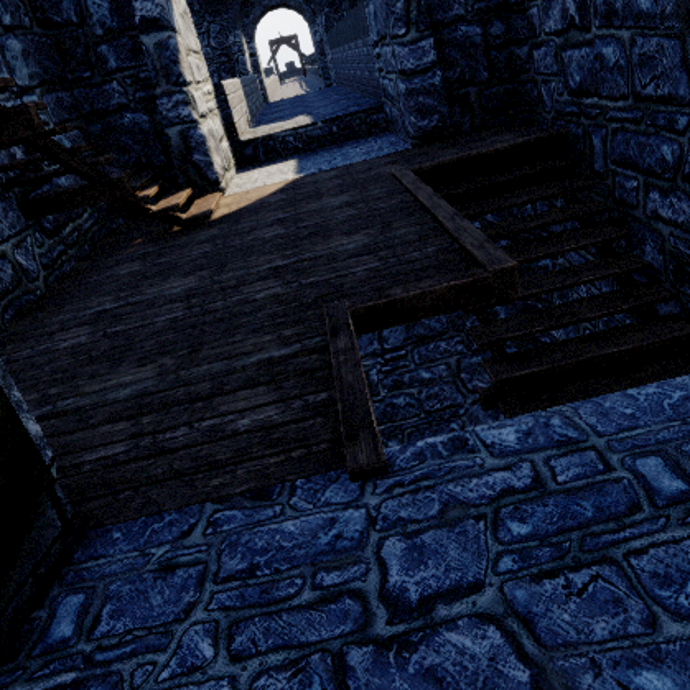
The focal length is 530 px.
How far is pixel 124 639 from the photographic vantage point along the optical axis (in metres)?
1.74

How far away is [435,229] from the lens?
165 inches

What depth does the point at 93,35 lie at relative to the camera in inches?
247

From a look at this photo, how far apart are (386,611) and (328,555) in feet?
0.93

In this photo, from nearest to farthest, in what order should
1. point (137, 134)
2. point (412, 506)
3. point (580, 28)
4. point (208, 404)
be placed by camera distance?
point (412, 506), point (208, 404), point (580, 28), point (137, 134)

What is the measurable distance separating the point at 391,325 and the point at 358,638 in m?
2.00

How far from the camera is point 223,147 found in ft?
26.5

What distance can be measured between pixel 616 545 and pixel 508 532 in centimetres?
30

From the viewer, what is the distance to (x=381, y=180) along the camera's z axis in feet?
19.9

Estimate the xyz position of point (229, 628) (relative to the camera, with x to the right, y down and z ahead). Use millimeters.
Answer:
(-352, 844, 1694)

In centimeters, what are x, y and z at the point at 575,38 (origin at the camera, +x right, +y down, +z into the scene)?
(247, -330, 539)

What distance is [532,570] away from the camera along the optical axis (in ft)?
5.35

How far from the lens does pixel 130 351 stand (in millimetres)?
3515

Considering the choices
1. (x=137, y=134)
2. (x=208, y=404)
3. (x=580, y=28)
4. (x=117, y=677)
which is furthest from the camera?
(x=137, y=134)

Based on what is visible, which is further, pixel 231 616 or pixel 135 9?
pixel 135 9

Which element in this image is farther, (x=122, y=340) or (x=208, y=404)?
(x=122, y=340)

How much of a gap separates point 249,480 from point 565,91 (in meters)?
5.91

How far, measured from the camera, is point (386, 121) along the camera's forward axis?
9.03 metres

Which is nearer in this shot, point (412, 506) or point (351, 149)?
point (412, 506)

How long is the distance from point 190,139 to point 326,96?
8582 mm

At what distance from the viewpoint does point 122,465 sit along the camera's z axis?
2471mm

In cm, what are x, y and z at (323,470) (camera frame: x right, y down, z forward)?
(-9, 48, 216)

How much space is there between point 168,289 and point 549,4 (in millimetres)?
5289
